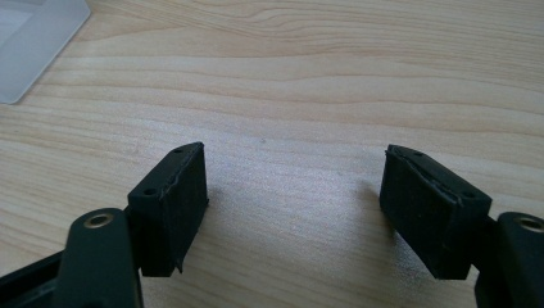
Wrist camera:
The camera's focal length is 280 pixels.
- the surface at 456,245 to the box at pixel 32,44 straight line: 0.188 m
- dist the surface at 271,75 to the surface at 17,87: 0.118 m
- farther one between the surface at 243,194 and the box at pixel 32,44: The box at pixel 32,44
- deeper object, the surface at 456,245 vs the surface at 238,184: The surface at 238,184
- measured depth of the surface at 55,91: 0.130 m
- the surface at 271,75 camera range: 0.137 m
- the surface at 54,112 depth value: 0.125 m
